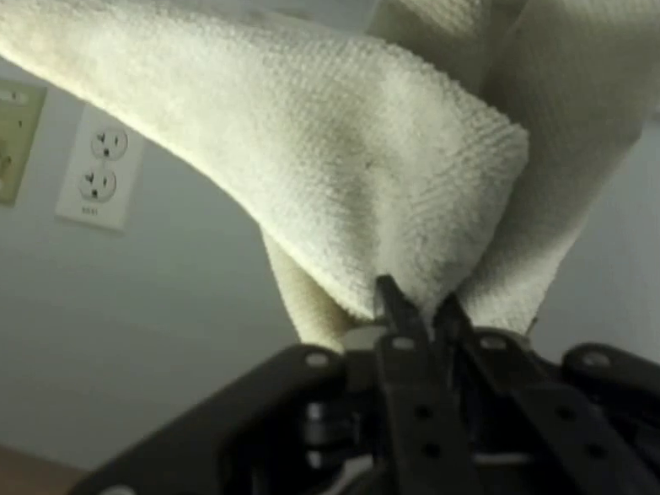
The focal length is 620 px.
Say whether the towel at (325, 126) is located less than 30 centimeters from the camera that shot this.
yes
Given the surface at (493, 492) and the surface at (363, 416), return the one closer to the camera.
the surface at (493, 492)
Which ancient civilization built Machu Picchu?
The Inca built Machu Picchu.
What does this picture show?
A black robotic gripper is holding a cream-coloured cloth in front of a plain wall with an electrical outlet on it.
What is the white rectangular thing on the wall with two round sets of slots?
It is an electrical outlet.
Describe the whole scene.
A dark mechanical gripper at the bottom of the view pinches a fuzzy, off-white cloth that fills much of the upper part. Behind it is a plain bluish-grey wall, with a white outlet and a yellowish plate on the left. The view is tilted, and a brownish surface shows in the bottom left corner.
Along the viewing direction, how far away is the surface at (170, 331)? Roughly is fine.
54 centimeters
